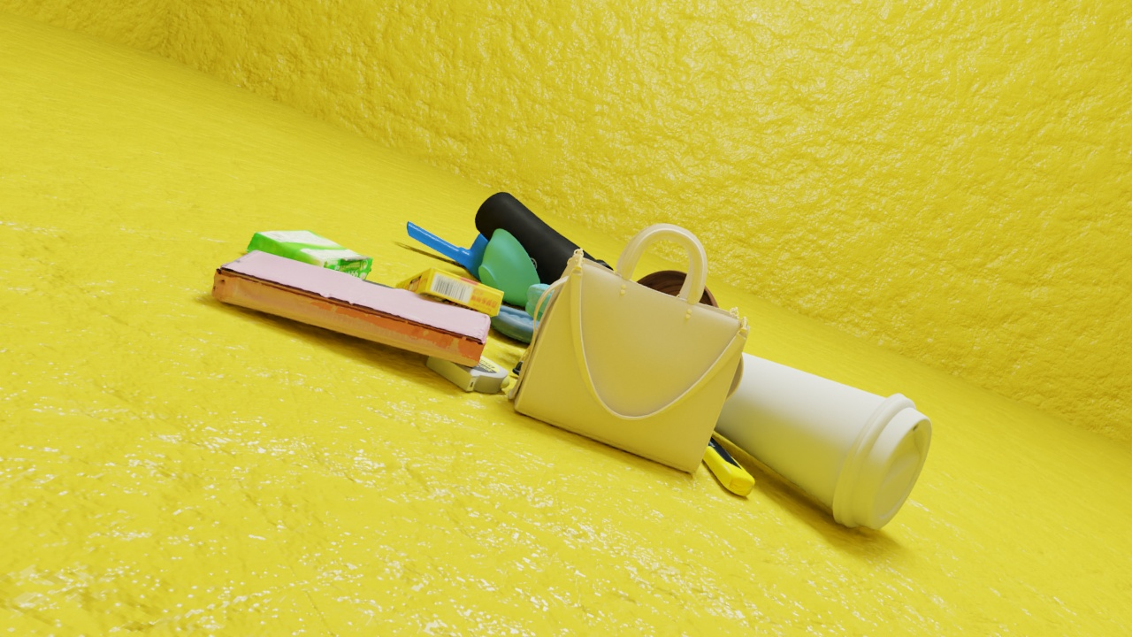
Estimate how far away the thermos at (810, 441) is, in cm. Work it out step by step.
Edges: (726, 401), (918, 478)
Actual size across the view ≈ 20.3 cm
Apparent size = √((918 - 726)² + (478 - 401)²) = 207 px
Focal length ≈ 810 px
Depth = focal length · actual size / apparent size = 810 · 20.3 / 207 = 79.4 cm
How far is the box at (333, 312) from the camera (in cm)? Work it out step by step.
Edges: (216, 270), (486, 340)
Actual size across the view ≈ 24.7 cm
Apparent size = √((486 - 216)² + (340 - 270)²) = 279 px
Depth = focal length · actual size / apparent size = 810 · 24.7 / 279 = 71.7 cm
